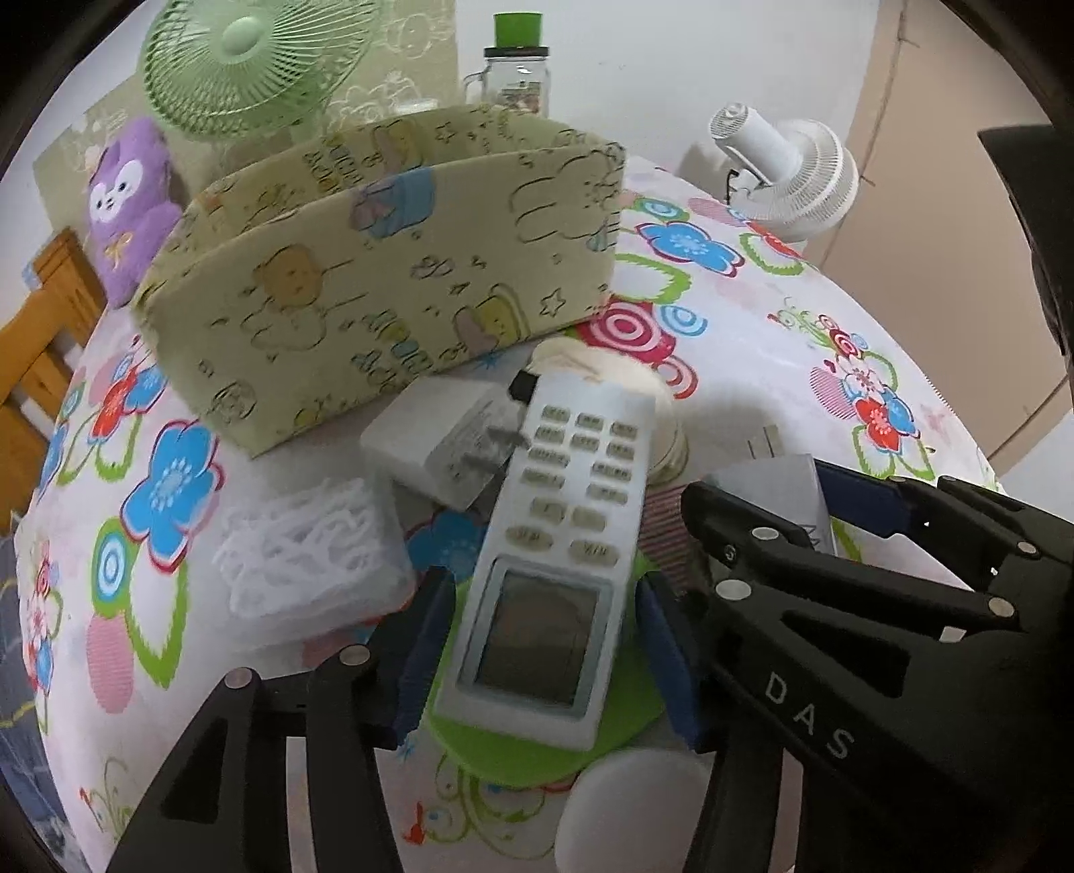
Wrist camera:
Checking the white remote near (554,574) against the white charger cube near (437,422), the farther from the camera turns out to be the white charger cube.
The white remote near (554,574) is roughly 0.043 m across.
